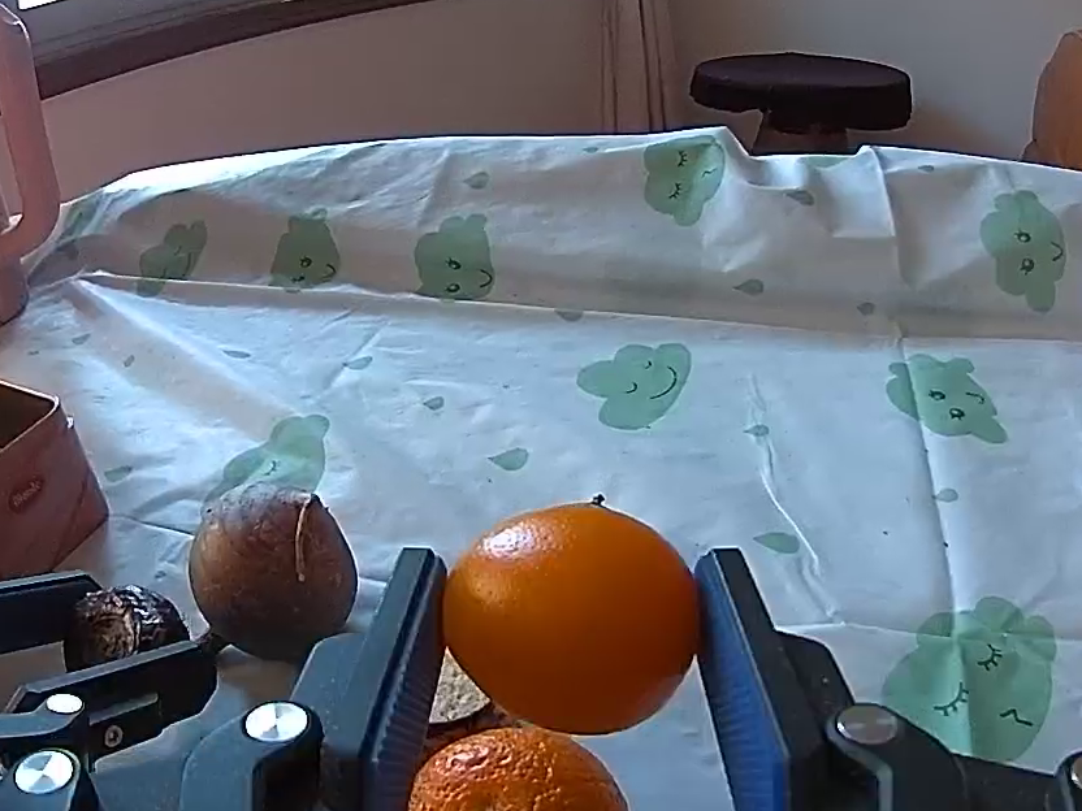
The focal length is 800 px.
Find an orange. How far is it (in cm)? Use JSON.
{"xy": [571, 608], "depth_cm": 10.4}
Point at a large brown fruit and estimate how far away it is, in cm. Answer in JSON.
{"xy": [276, 580], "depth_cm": 18.4}
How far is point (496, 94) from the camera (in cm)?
198.1
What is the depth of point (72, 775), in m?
0.061
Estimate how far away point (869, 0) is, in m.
2.107
